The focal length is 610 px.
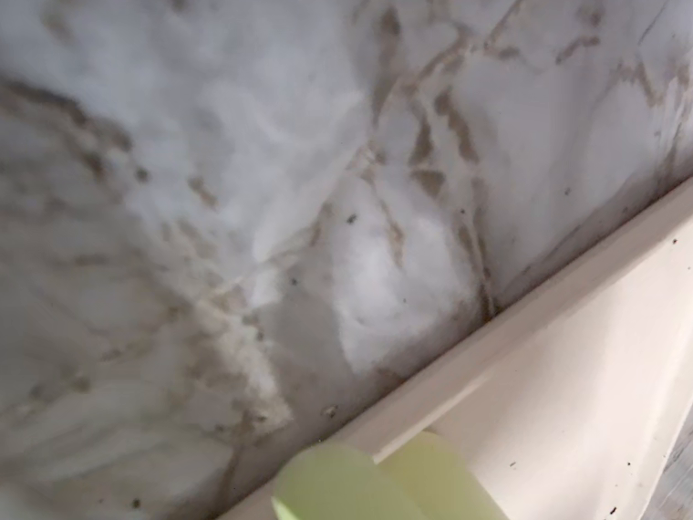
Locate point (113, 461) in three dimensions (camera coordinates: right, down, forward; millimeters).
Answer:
(-37, 31, 104)

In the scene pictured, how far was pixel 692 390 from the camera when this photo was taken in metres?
0.235

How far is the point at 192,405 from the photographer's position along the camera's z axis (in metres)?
0.107

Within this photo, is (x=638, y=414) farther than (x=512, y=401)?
Yes

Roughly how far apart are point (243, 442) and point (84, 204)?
5.4 cm

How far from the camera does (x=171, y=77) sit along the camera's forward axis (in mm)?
80

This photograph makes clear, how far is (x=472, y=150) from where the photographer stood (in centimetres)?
11.3

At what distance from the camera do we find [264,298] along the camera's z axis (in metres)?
0.104

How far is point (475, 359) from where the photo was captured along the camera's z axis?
0.128 metres

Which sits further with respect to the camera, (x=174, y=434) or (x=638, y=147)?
(x=638, y=147)

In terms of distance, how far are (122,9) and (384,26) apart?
3.3cm

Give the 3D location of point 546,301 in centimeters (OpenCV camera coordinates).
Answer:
(4.6, 0.9, 13.5)

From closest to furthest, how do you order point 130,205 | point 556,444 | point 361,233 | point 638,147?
point 130,205
point 361,233
point 638,147
point 556,444

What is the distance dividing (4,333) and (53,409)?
1.4 cm

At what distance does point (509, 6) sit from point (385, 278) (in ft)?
0.153

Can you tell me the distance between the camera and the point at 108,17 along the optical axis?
7.4cm

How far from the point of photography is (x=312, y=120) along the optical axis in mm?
92

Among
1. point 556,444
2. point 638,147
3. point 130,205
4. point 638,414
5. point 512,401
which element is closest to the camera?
point 130,205

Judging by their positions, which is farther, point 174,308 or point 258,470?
point 258,470

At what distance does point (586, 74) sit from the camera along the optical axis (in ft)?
0.389

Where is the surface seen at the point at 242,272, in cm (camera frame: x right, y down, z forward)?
(-1.5, 0.3, 9.9)

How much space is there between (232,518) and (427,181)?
0.227 ft

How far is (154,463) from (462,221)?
7.0 centimetres
